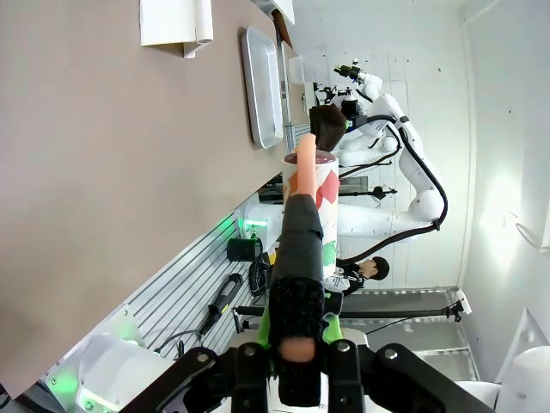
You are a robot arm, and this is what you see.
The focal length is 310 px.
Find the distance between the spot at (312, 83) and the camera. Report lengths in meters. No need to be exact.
2.9 m
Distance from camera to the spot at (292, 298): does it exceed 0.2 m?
No
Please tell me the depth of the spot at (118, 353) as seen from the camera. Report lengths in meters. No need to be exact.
0.4 m
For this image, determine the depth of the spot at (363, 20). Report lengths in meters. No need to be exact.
3.5 m
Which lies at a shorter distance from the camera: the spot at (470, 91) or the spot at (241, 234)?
The spot at (241, 234)
